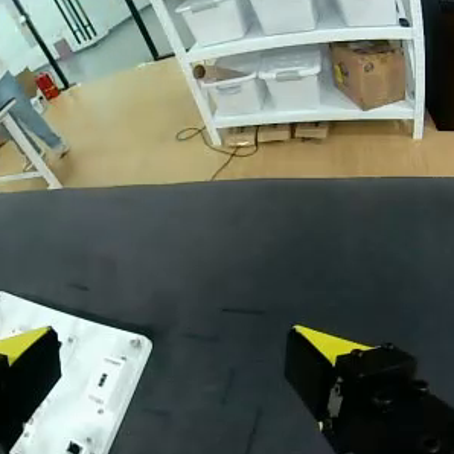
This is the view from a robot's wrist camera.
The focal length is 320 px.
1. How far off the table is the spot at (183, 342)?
0.000m
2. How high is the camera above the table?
0.270m
